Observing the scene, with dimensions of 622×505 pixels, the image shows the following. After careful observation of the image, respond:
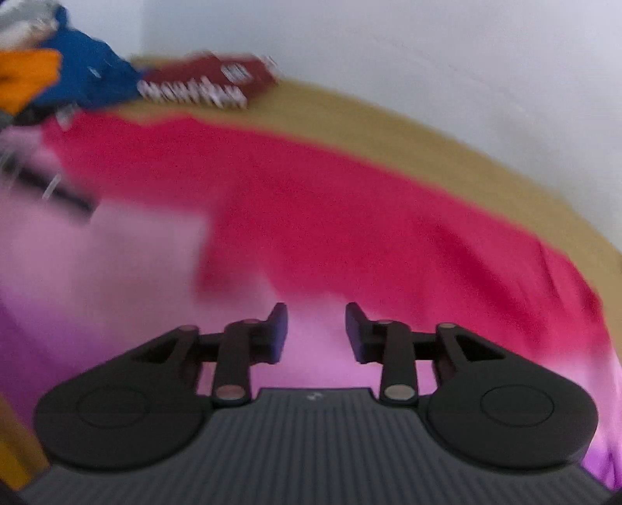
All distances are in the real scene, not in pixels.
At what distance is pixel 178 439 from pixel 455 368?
69 mm

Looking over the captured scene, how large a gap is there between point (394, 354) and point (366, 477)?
1.78 inches

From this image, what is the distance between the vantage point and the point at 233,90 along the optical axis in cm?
47.3

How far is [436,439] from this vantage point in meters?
0.046

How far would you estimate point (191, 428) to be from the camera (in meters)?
0.048

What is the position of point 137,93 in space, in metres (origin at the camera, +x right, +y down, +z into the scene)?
(-0.433, -0.423, 0.499)

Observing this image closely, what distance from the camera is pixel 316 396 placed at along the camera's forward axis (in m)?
0.060

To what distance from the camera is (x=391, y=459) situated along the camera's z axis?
42 millimetres

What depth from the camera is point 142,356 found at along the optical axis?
2.96 inches

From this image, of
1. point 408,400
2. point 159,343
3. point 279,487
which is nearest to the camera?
point 279,487

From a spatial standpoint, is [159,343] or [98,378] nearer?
[98,378]

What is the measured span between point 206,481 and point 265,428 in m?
0.017

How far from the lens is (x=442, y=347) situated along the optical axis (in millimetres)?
84

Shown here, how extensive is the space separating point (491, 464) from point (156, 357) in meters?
0.094

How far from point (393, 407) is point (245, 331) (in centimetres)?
5.7

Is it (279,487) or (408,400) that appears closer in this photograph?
(279,487)

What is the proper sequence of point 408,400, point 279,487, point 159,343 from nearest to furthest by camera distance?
1. point 279,487
2. point 408,400
3. point 159,343

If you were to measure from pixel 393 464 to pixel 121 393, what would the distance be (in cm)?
6.2

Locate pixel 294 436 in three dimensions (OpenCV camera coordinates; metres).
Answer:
(-0.004, 0.032, 0.048)

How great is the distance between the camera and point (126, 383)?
0.057 m

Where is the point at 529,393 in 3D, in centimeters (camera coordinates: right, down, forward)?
(5.2, 3.0, 5.1)

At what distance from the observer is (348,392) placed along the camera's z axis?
0.201 feet

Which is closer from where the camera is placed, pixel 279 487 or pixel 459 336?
pixel 279 487
